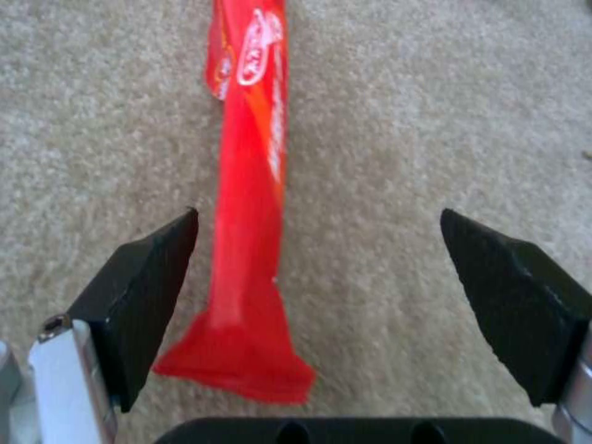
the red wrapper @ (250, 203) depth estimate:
11 centimetres.
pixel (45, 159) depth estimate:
13 centimetres.
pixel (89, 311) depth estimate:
7 centimetres.
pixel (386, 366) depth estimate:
13 centimetres.
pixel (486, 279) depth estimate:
10 centimetres.
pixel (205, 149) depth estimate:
15 centimetres.
